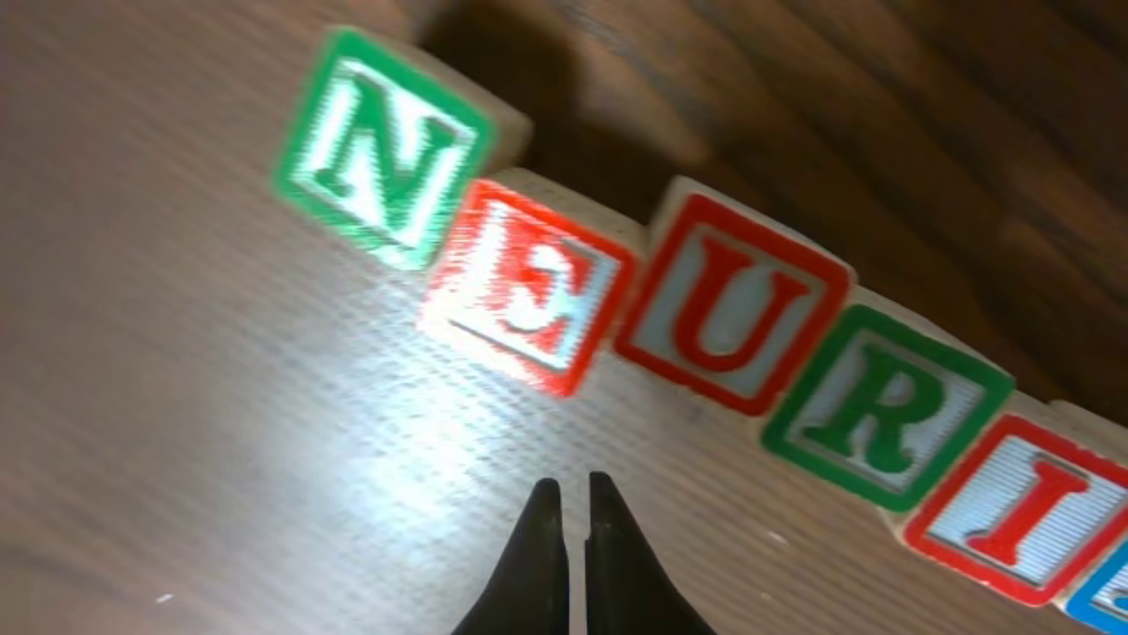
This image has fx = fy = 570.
Question: Does the green cube at (890, 404) measure less than 1 cm from side to side?
[1] Yes
[2] No
Answer: [2] No

Question: Give me the depth of the block at (400, 129).
[1] 8.9 cm
[2] 4.4 cm
[3] 36.7 cm
[4] 18.1 cm
Answer: [1] 8.9 cm

Question: Report the depth value at the green cube at (890, 404).
[1] 9.2 cm
[2] 26.1 cm
[3] 15.5 cm
[4] 5.4 cm
Answer: [1] 9.2 cm

